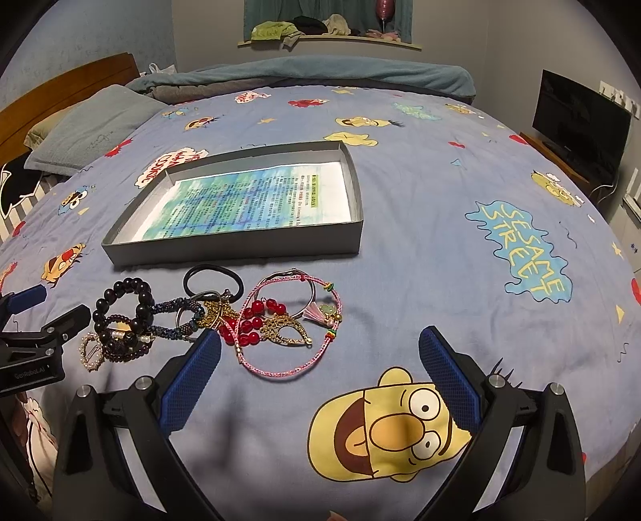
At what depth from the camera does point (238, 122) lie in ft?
1.829

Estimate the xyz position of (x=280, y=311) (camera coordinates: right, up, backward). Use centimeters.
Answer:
(-2.7, -3.6, -17.6)

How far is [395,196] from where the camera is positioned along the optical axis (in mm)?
276

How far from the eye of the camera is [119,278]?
21.5 cm

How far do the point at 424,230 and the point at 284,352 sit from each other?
0.583 ft

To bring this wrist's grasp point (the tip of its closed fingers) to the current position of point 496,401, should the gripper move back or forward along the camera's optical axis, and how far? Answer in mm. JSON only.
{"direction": "back", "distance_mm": 78}

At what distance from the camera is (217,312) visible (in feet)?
0.594

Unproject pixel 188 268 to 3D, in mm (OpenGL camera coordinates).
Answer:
(-125, -6, -216)

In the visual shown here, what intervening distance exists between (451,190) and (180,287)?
339 millimetres

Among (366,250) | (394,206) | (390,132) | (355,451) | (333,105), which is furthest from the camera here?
(333,105)

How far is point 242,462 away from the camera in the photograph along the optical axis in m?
0.113

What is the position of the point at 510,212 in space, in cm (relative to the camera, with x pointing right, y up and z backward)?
(26.1, 6.8, -25.3)

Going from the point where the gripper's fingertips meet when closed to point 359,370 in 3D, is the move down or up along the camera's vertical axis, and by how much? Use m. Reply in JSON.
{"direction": "down", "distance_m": 0.033}

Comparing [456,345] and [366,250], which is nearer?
[456,345]

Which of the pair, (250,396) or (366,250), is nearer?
(250,396)

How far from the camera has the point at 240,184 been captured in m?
0.319

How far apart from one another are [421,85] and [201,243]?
1.168m

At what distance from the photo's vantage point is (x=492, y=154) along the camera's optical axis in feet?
1.298

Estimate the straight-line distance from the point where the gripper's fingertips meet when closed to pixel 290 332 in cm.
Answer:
4.4

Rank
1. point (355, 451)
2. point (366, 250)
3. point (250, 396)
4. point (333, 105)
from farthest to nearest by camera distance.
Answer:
point (333, 105)
point (366, 250)
point (250, 396)
point (355, 451)

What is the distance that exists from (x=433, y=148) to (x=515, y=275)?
30.4 cm

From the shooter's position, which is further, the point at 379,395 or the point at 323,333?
the point at 323,333

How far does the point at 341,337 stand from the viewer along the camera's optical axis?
0.162 metres

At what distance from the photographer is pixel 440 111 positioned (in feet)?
2.041

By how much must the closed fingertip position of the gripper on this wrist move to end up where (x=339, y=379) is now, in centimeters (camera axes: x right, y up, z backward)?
(1.3, -3.8, -1.5)

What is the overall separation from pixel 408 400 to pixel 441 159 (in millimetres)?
377

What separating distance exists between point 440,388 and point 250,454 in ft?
0.400
